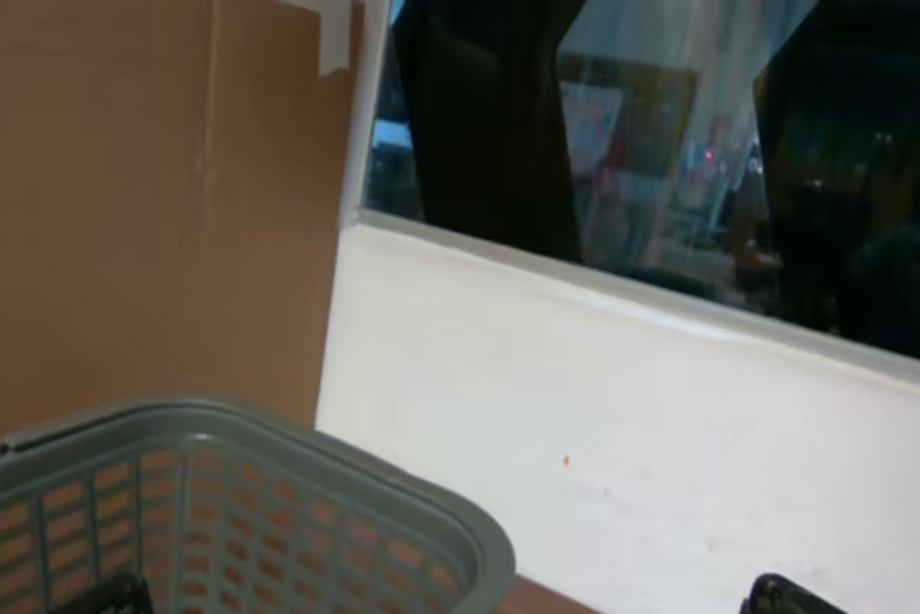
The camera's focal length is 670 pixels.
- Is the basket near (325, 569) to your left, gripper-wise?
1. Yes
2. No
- 1
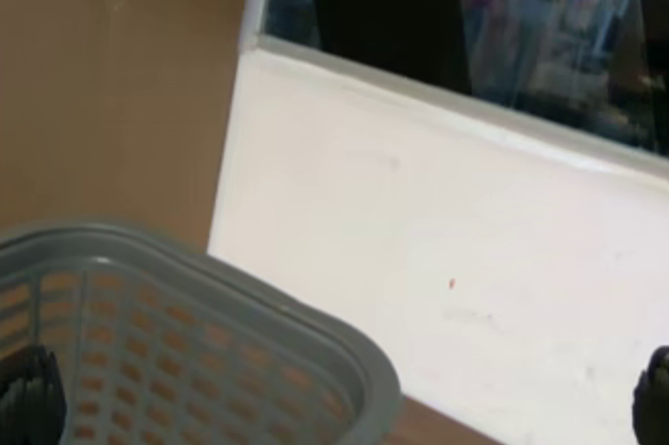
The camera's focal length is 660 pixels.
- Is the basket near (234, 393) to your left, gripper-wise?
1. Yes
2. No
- 1
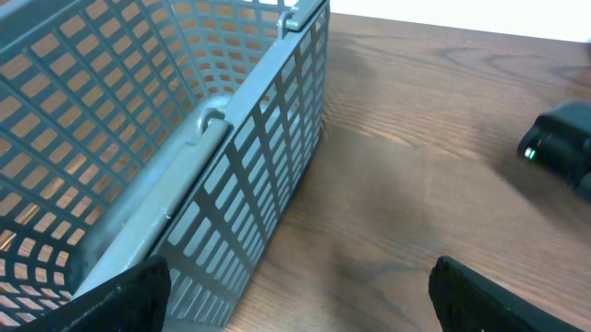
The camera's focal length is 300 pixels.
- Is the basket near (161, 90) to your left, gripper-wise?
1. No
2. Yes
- 2
